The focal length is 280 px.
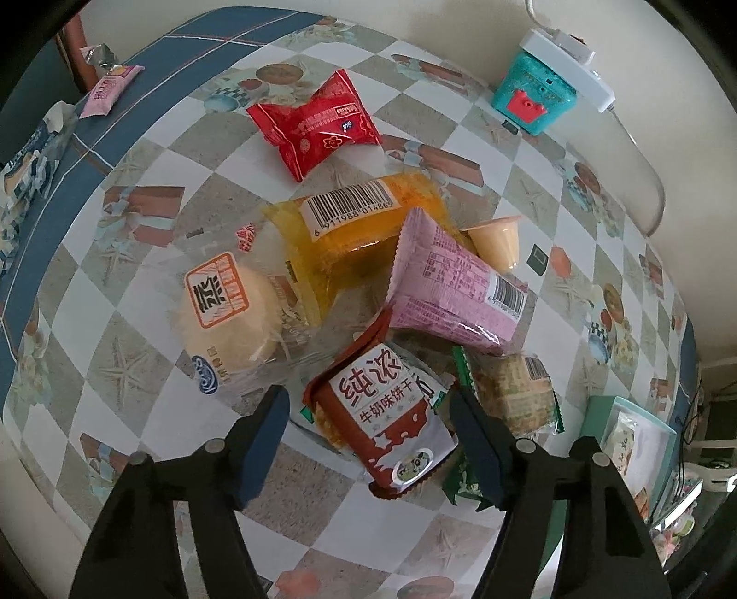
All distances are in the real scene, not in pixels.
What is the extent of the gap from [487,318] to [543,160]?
0.24 metres

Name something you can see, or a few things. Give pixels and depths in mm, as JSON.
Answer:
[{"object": "red-and-white milk biscuit packet", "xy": [387, 415], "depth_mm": 113}, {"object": "barcode", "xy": [350, 206], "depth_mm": 132}, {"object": "pink wrapper", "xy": [456, 290], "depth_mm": 130}, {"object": "red crinkled packet", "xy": [318, 125], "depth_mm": 147}, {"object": "small pale jelly cup", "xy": [495, 242], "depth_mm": 166}, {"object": "brown wrapped biscuit", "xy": [516, 392], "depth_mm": 138}]

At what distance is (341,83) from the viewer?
0.16m

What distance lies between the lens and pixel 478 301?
13.6 centimetres

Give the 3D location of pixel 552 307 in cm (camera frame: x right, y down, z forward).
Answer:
(15.6, -0.7, 20.1)

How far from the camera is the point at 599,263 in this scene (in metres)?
0.23

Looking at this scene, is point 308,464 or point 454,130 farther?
point 454,130

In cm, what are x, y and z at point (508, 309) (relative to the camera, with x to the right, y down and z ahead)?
(8.0, -0.4, 14.7)

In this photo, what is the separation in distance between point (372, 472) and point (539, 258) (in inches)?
8.29

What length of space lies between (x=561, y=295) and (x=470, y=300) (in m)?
0.14

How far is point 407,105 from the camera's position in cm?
21.1

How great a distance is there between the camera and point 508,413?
0.436 feet

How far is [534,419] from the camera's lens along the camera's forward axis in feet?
0.44

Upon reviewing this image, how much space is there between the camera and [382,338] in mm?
120

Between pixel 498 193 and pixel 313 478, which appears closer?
pixel 313 478

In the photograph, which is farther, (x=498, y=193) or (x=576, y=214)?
(x=576, y=214)

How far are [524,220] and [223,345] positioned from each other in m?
0.24

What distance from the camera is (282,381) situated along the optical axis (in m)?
0.15
